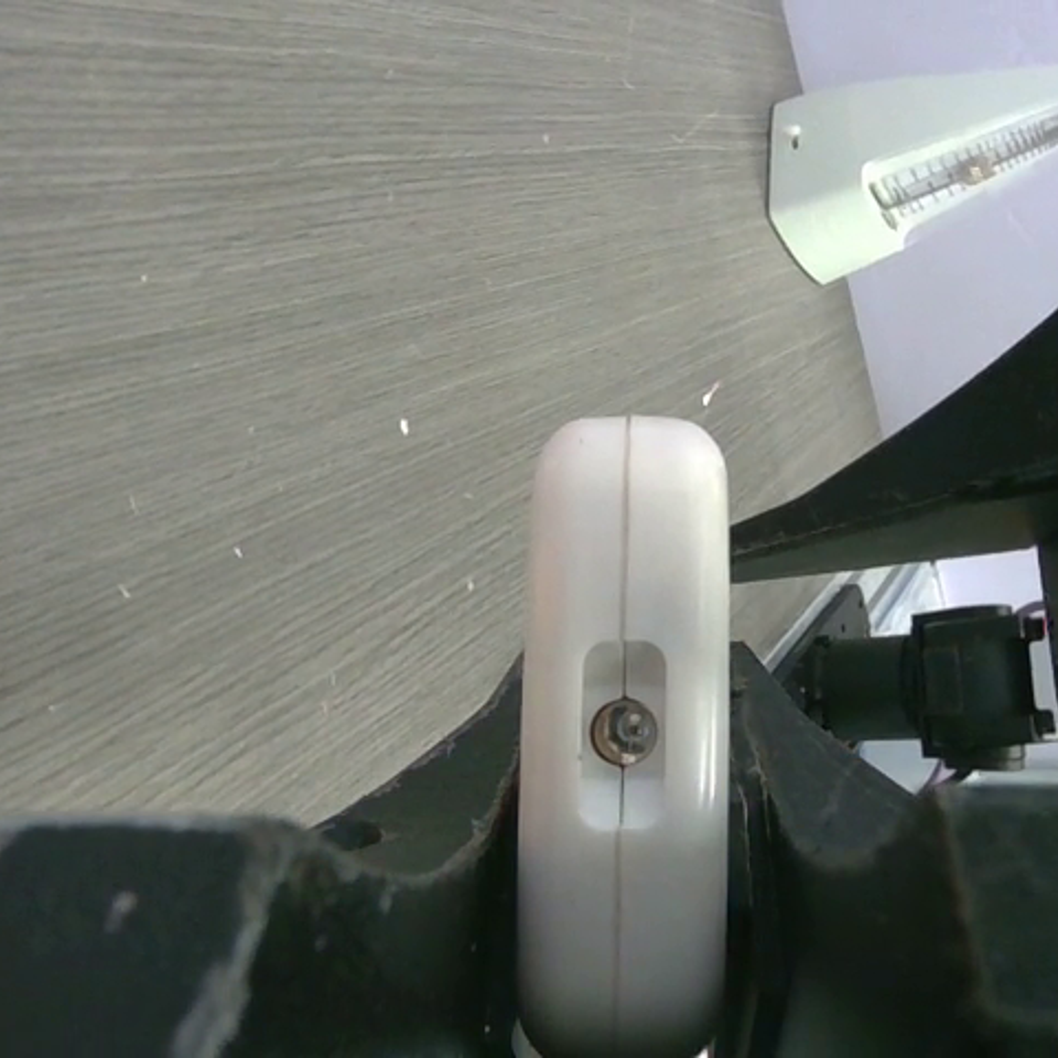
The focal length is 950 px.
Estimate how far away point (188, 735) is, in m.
0.252
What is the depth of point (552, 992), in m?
0.078
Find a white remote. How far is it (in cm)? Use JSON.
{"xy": [620, 530], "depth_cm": 8.2}
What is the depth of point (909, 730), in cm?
54.1
